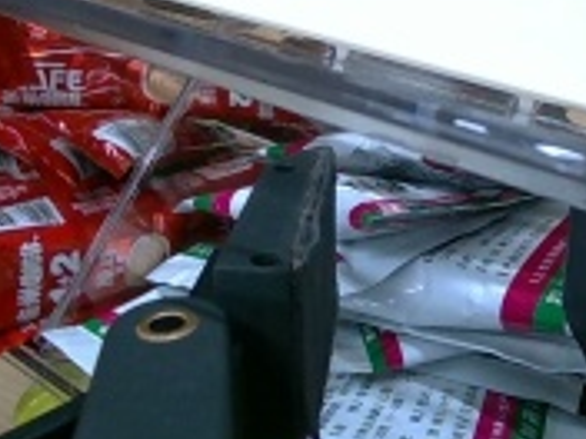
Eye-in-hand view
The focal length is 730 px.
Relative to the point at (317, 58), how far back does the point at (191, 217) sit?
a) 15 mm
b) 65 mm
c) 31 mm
c)
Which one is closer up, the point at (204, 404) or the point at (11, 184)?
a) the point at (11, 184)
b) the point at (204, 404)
b)
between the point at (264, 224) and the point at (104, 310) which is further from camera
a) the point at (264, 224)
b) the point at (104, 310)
b)
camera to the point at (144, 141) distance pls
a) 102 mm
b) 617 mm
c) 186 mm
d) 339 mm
c)
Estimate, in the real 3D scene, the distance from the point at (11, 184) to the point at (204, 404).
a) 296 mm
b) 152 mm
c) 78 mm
b)
